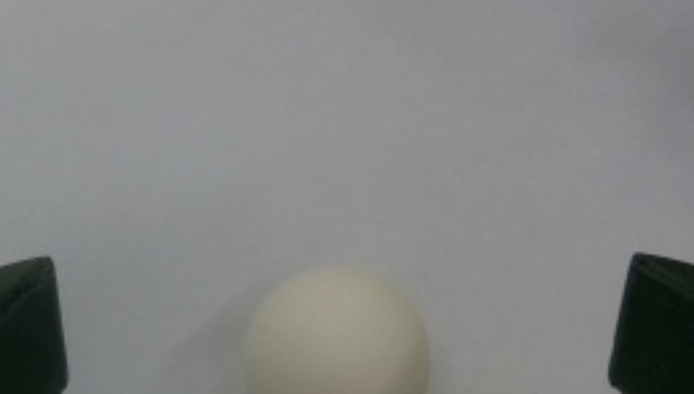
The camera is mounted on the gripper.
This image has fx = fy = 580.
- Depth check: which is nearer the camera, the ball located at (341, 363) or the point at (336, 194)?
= ball located at (341, 363)
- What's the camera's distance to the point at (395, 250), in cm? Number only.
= 18.4
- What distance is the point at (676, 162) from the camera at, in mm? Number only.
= 251
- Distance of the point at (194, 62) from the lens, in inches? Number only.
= 9.4
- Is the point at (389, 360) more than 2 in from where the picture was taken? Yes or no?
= Yes.
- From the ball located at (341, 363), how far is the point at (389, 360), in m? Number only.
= 0.010
